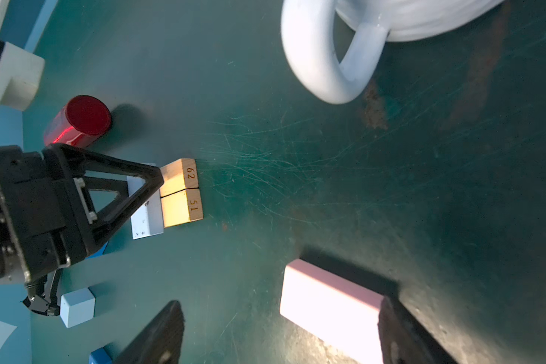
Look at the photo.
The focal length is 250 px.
(1) Is the pink block at 332,312 located on the left relative to the gripper in this image?
a) No b) Yes
Solution: a)
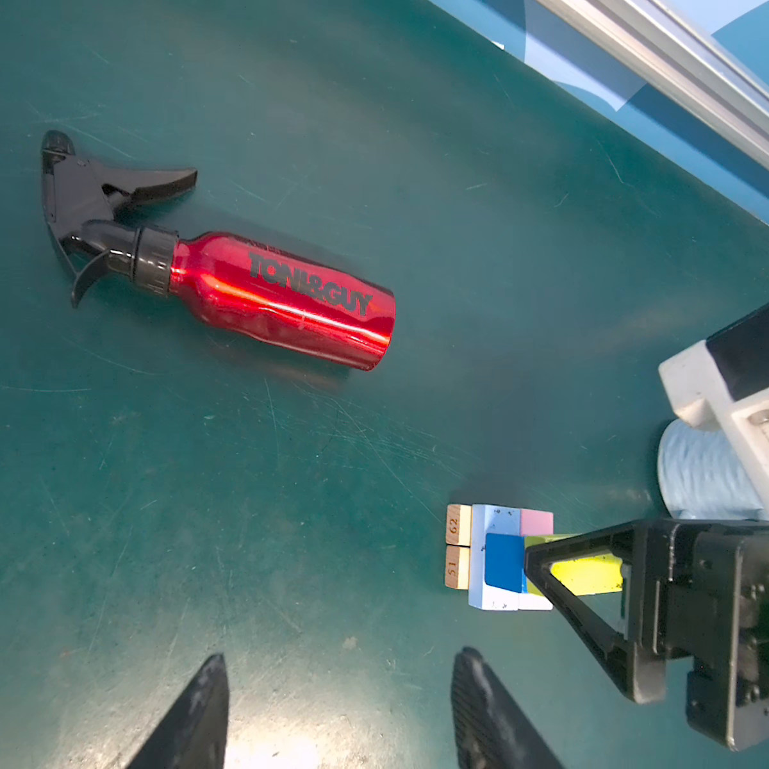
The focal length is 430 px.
(2) Is the red bottle at 286,300 located on the left relative to the gripper in this image?
a) No b) Yes
Solution: b)
